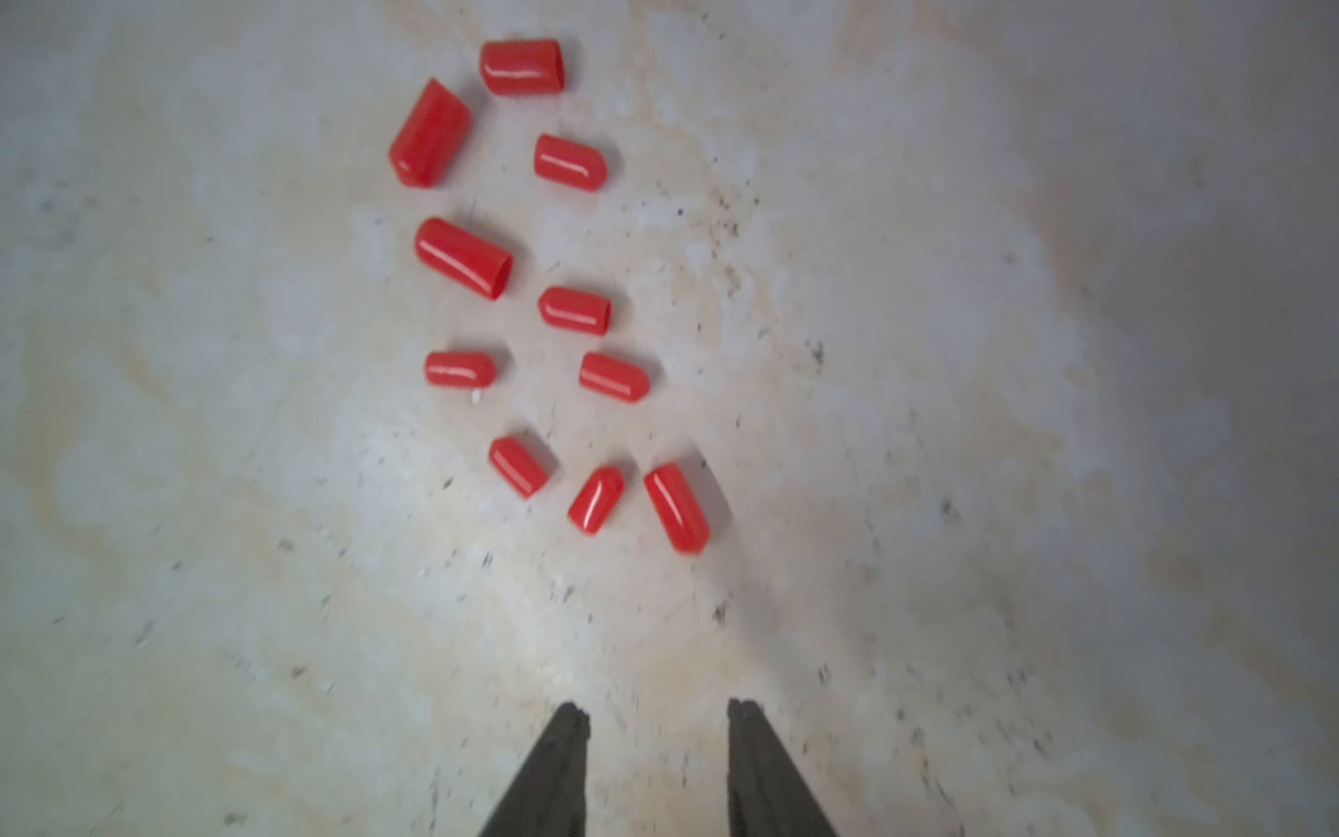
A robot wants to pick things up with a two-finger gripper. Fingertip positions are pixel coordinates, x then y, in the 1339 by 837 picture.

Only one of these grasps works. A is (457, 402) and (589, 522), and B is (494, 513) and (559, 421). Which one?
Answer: B

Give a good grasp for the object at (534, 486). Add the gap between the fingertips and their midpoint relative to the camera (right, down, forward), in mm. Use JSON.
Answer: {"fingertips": [[468, 499], [577, 423]], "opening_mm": 40, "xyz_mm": [-40, 5, 134]}

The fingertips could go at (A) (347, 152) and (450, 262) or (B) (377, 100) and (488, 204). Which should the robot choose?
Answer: B

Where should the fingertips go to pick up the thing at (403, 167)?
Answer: [[386, 107], [487, 186]]

